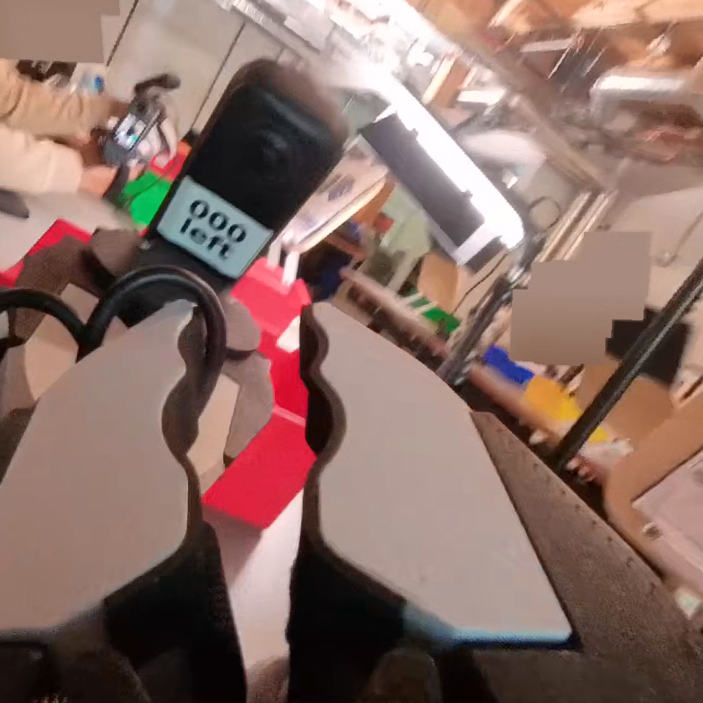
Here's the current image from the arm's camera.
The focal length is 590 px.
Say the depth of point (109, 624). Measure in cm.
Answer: That's 6.2 centimeters.
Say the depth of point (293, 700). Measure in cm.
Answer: That's 33.1 centimeters.
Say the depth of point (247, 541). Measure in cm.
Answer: That's 44.2 centimeters.
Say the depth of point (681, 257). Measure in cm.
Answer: That's 547.3 centimeters.
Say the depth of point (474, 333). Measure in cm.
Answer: That's 96.2 centimeters.
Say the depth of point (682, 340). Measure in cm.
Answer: That's 186.8 centimeters.
